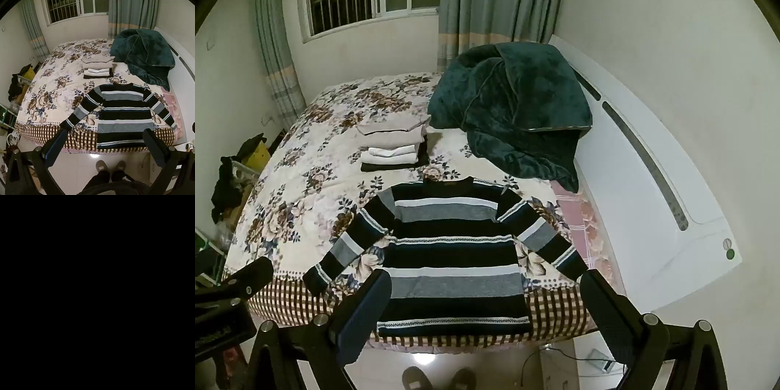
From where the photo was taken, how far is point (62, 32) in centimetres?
145.6

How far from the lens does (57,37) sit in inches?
60.71

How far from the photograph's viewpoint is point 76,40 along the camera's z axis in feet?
4.75

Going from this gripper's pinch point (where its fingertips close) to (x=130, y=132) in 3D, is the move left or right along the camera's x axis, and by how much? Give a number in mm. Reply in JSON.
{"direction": "right", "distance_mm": 225}

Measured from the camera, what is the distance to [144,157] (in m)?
0.80

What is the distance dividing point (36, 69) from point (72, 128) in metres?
2.06

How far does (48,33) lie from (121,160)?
8.420 ft

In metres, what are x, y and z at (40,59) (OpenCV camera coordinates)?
(-1.432, -0.960, 1.844)

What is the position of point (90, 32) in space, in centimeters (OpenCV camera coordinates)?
(-16.3, -125.7, 146.1)

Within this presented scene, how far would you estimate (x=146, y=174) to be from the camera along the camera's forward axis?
670 millimetres

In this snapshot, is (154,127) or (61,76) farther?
(61,76)

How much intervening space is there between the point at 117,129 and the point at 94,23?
1752 mm

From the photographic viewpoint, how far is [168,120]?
58.2 cm

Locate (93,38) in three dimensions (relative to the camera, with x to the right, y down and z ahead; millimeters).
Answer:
(-101, -1178, 1564)

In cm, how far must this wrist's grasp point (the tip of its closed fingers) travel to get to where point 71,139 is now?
57.2

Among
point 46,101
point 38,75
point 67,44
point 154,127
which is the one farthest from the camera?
point 67,44

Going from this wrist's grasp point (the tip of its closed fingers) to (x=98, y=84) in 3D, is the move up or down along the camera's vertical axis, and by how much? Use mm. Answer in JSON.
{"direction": "up", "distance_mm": 162}

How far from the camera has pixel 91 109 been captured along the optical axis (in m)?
0.71

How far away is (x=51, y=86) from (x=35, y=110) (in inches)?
11.85

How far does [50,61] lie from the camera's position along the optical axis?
1.16 metres

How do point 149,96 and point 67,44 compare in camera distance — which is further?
point 67,44

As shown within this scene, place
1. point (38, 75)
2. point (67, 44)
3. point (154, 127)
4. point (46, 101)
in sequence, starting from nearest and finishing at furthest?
point (154, 127) < point (46, 101) < point (38, 75) < point (67, 44)

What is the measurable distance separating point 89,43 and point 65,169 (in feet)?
5.93

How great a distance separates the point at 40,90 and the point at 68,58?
579 mm

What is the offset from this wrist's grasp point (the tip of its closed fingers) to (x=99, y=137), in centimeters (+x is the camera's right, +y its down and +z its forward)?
(0.0, 23.5, 45.7)

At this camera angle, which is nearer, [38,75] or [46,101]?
[46,101]

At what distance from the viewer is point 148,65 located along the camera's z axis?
837mm
